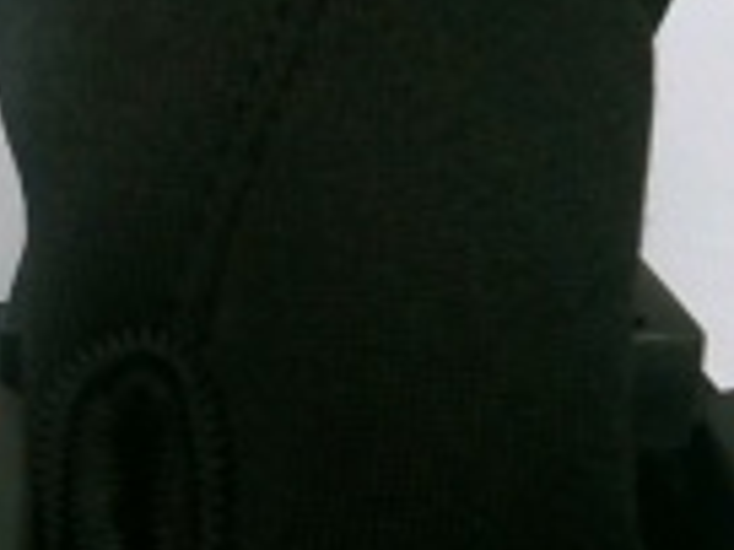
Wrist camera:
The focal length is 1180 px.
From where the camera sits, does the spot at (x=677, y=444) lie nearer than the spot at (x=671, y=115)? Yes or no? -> Yes.
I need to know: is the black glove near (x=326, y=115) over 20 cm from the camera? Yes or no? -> No.
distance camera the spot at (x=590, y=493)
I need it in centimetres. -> Roughly 7.6 cm from the viewpoint.
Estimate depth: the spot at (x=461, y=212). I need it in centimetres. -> Looks like 7.5 cm.
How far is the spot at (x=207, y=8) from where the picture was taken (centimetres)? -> The camera is 7.5 cm from the spot at (x=207, y=8).
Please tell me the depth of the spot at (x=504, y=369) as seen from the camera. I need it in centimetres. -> It's roughly 7.5 cm from the lens.
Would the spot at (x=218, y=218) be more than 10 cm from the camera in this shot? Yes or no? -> No.
